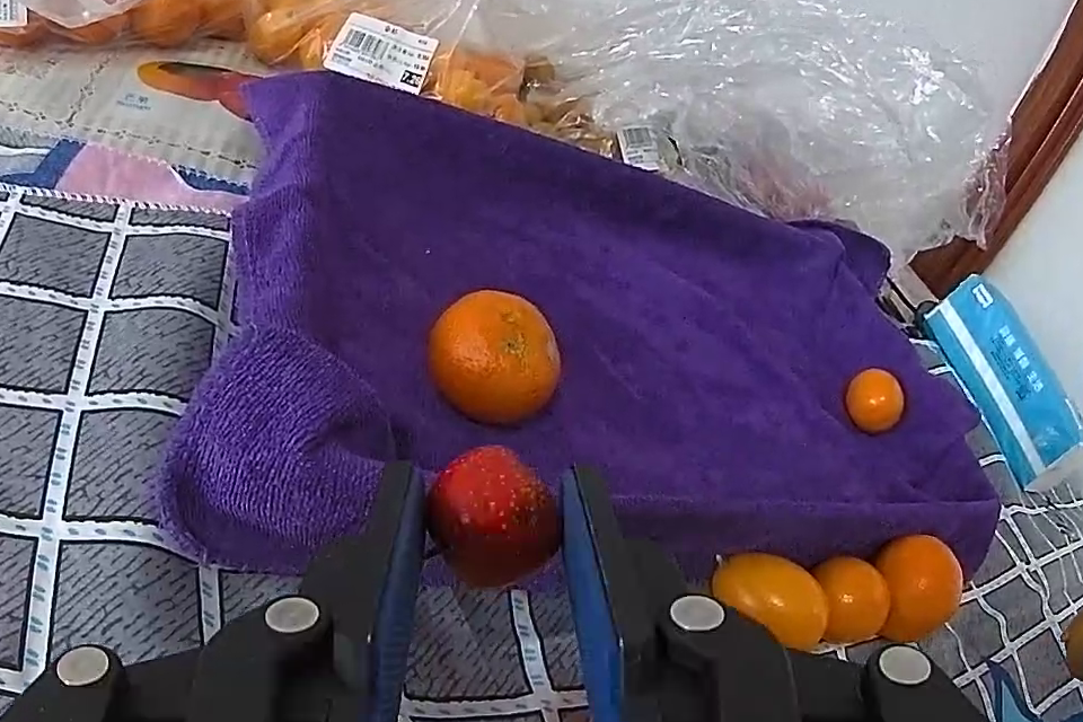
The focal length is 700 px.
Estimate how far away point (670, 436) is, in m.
0.254
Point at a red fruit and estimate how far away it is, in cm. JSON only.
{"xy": [492, 512], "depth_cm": 11.2}
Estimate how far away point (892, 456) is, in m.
0.311
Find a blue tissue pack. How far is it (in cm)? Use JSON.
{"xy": [1038, 426], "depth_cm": 35.1}
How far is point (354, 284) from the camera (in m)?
0.233
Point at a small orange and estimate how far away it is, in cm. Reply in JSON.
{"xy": [925, 579], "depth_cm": 20.6}
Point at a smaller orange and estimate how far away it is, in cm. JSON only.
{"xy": [874, 396], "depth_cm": 31.1}
